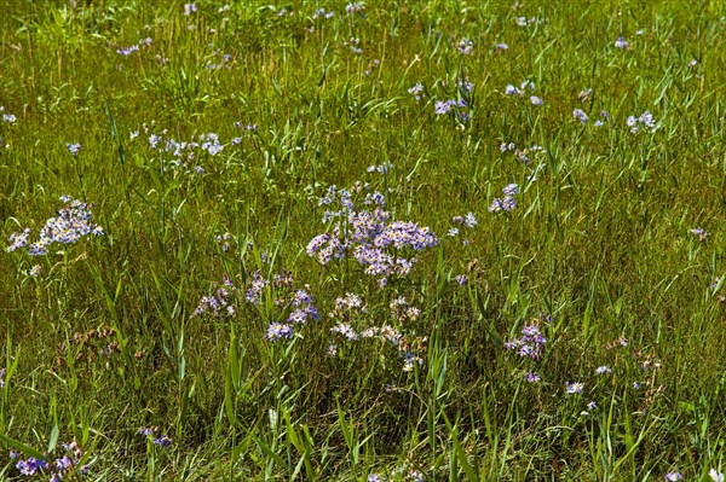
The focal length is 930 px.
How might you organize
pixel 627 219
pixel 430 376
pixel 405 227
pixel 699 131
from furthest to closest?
pixel 699 131
pixel 627 219
pixel 405 227
pixel 430 376

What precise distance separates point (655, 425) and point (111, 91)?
10.4 feet

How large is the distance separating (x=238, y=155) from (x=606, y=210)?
4.97 ft

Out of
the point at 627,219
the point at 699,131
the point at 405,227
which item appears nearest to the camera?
the point at 405,227

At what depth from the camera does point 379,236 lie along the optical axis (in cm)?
280

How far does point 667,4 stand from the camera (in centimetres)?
576

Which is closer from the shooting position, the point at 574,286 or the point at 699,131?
the point at 574,286

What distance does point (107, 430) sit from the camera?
2520 mm

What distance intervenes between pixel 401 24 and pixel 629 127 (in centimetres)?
186

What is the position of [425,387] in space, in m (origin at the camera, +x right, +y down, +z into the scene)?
(0.17, 0.40, 2.53)

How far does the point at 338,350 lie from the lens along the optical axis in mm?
2701

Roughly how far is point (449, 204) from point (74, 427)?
6.12 ft

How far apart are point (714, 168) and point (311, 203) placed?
1.67 m

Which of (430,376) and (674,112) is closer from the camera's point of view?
(430,376)

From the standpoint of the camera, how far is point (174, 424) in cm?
242

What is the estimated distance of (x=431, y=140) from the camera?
160 inches

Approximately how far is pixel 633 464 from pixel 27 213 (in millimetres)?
2374

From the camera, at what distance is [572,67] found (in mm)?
4738

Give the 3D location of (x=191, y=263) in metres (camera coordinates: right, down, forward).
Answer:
(-0.56, 0.07, 3.04)

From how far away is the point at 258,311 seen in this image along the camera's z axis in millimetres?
2656

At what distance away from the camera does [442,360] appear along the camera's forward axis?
239 cm

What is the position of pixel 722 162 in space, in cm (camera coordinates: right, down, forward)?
(150, -33, 389)

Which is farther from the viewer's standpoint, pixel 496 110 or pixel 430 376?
pixel 496 110
